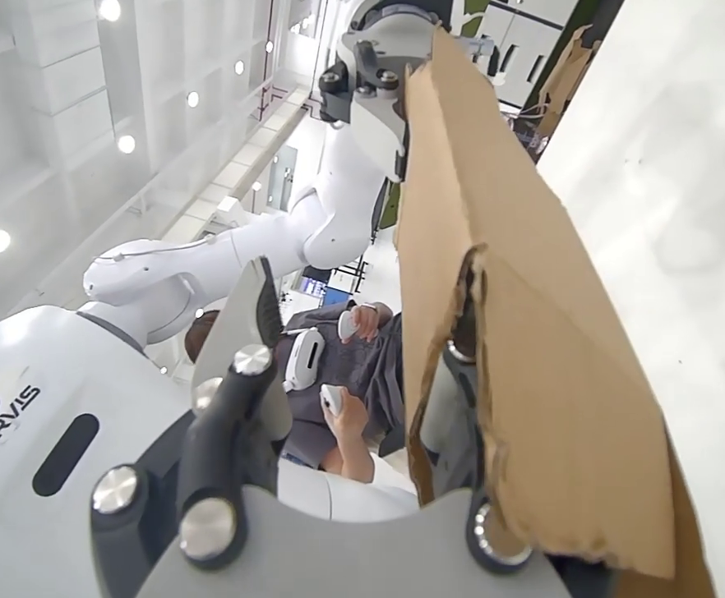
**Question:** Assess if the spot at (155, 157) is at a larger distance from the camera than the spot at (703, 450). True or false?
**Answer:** true

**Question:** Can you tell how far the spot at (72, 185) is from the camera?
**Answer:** 4.38 metres

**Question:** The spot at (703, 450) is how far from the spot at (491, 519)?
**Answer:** 0.28 metres

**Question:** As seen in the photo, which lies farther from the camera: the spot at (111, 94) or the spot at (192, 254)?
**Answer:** the spot at (111, 94)

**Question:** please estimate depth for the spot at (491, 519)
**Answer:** 0.06 metres

